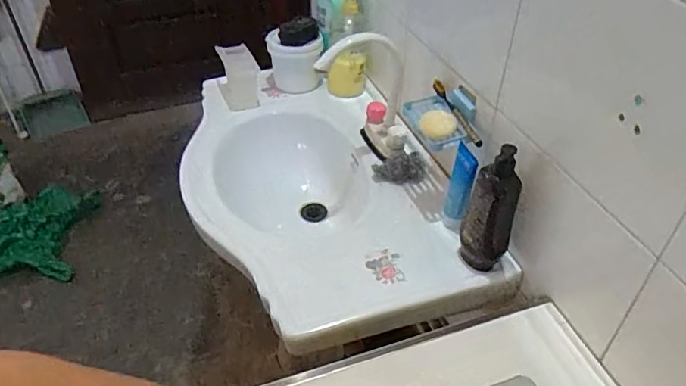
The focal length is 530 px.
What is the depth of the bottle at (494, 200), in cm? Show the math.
Edges: (506, 143), (477, 271)
Physical span ≈ 19.6 cm
Span in pixels = √((506 − 477)² + (271 − 143)²) = 131 px
Distance = focal length × physical span ÷ span in pixels = 530 × 19.6 ÷ 131 = 79.3 cm
